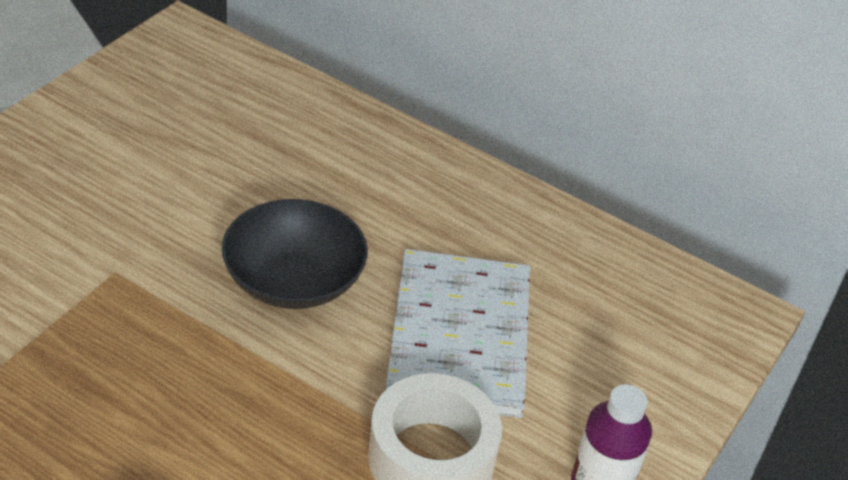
What's the range from the camera to the bowl located at 294,253? I need it in m. Round it. Answer in JSON. -> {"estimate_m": 1.3}
What's the as-the-crow-flies distance from the bottle located at 614,438 to the book located at 463,324? I need it in m. Round it. Answer in JSON. -> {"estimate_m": 0.2}
Which lies at the greater depth: the book located at 463,324 or the spot at 419,459? Answer in JSON. -> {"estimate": "book located at 463,324"}
Depth to the bottle located at 614,438, please. I need it in m. Round it. Answer in JSON. -> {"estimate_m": 1.1}
